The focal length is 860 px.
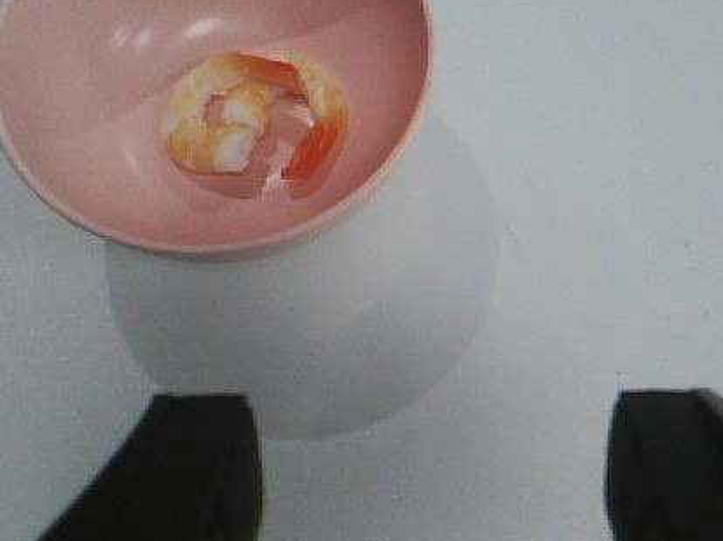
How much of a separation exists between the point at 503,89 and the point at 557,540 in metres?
0.16

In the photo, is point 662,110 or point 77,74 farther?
point 662,110

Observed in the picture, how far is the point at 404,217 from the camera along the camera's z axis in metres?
0.31

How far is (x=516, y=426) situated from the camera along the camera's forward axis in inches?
11.30

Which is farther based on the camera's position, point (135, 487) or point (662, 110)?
point (662, 110)

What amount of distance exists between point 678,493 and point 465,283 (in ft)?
0.69

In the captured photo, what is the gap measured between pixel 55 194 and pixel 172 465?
16.7cm

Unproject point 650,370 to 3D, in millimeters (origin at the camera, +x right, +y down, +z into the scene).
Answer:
(98, 34, 290)

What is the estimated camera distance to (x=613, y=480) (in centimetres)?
11.1

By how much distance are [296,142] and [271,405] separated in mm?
92

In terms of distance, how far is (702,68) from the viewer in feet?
1.06

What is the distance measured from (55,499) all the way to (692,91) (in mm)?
267

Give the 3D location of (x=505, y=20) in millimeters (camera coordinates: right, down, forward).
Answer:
(57, -99, 332)

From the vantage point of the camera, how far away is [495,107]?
1.054 feet

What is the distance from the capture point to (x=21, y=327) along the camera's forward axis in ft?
0.99

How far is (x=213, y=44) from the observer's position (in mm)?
317

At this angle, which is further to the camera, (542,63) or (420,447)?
(542,63)

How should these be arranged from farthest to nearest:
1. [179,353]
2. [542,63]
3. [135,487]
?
[542,63] > [179,353] > [135,487]

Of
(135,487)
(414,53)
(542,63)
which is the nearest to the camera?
(135,487)

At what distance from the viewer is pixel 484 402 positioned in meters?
0.29

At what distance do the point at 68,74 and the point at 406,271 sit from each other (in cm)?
13.1

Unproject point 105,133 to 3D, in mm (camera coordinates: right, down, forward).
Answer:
(-88, -47, 300)

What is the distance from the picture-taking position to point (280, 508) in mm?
283
